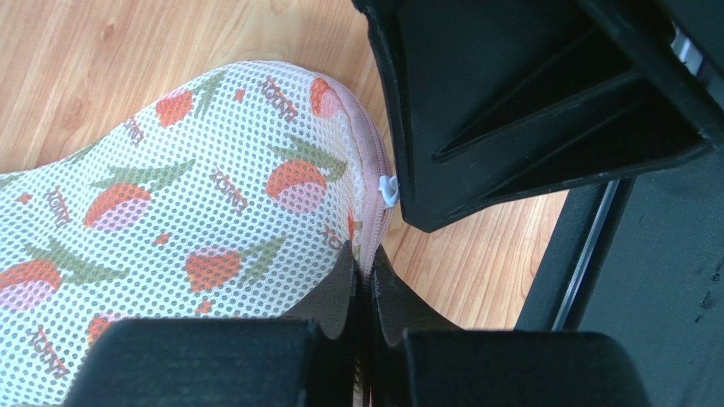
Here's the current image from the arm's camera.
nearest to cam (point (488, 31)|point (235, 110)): Point (488, 31).
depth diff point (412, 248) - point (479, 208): 8.1 cm.
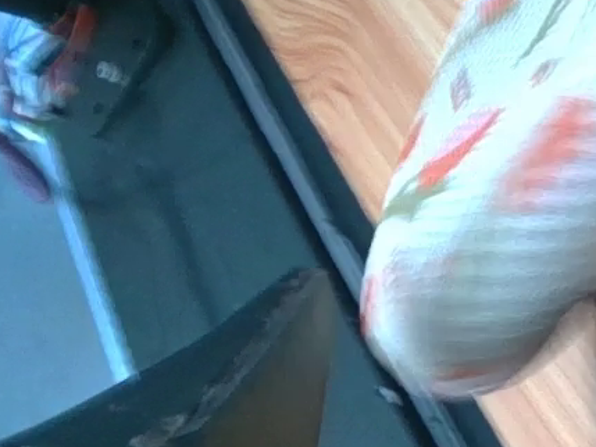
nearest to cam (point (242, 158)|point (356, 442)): Point (356, 442).
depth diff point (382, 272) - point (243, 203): -23.6 cm.
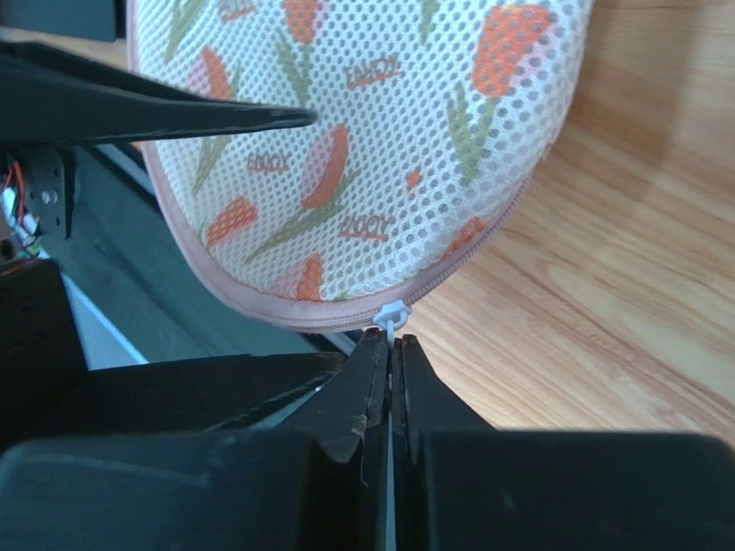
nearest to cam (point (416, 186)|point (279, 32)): Point (416, 186).
